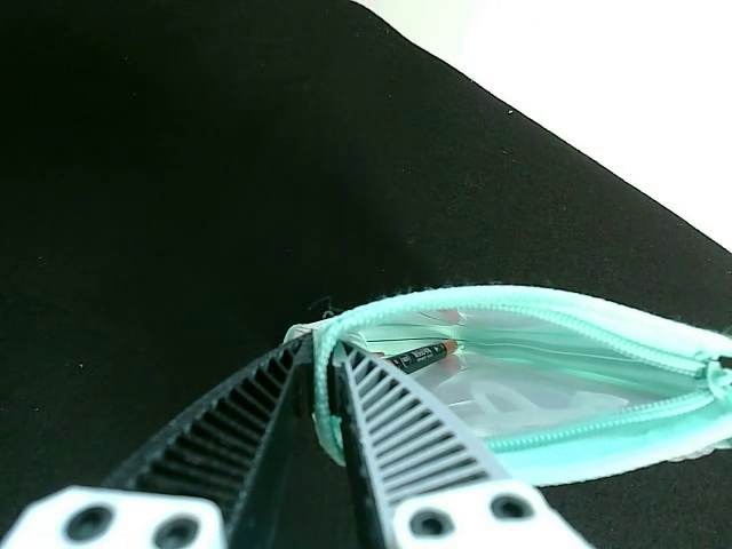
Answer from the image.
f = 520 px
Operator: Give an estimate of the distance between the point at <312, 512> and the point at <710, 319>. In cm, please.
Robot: roughly 25.1 cm
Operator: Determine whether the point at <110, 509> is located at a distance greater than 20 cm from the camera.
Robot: Nope
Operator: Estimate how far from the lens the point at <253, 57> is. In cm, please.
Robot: I'd estimate 25.2 cm.
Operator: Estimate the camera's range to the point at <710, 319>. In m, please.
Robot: 0.305 m from the camera.
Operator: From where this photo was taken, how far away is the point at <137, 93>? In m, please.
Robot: Roughly 0.240 m from the viewpoint.
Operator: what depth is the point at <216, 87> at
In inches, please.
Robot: Maybe 9.8 in.
